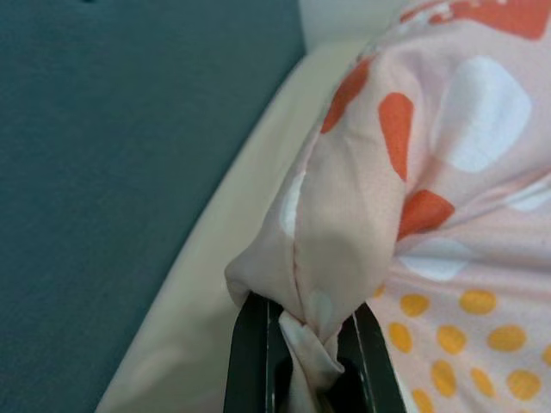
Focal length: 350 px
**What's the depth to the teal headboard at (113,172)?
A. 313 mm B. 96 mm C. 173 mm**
A

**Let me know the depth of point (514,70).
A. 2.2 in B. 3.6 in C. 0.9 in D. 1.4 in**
B

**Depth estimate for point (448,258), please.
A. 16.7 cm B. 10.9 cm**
B

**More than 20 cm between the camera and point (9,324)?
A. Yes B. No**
A

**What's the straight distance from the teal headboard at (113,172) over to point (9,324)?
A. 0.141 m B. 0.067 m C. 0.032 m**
A

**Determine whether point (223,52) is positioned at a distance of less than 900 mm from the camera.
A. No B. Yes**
B

